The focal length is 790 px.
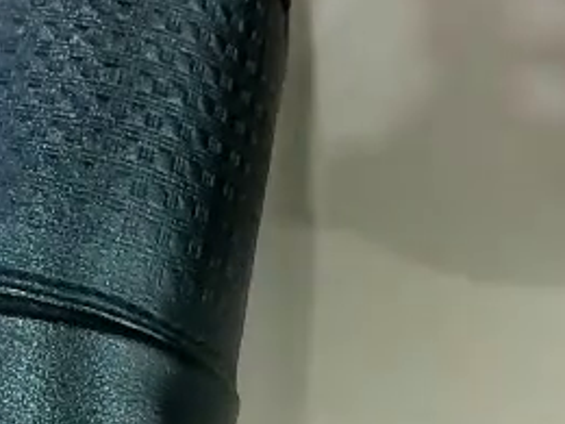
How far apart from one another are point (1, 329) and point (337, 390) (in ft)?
0.450

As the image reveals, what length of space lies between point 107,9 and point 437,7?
0.330 feet

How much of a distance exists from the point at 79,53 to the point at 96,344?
0.043 metres

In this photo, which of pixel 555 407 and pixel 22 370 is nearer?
pixel 22 370

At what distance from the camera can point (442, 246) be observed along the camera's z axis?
8.14 inches

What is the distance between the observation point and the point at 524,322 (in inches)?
8.27

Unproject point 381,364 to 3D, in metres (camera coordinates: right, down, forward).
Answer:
(0.028, 0.042, 0.218)

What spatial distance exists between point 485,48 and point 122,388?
13.2 cm

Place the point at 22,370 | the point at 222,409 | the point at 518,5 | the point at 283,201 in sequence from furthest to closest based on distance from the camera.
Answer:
the point at 283,201 > the point at 518,5 > the point at 222,409 > the point at 22,370

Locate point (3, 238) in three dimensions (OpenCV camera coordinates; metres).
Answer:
(-0.038, 0.003, 0.104)

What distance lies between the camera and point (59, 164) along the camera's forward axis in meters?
0.109

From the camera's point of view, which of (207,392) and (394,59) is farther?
(394,59)

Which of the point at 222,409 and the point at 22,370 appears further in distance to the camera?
the point at 222,409

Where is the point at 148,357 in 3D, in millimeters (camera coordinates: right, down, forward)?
(-18, 20, 107)

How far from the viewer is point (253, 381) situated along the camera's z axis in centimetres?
22.3

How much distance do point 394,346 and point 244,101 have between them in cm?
10.9

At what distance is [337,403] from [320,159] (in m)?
0.070

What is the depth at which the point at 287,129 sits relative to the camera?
8.00 inches

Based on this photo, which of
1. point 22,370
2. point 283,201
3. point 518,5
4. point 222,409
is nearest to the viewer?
point 22,370

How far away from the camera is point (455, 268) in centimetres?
20.8

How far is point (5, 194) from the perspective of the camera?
0.106 metres

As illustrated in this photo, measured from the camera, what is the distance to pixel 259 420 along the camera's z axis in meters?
0.226

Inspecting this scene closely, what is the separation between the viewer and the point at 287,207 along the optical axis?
0.209 meters
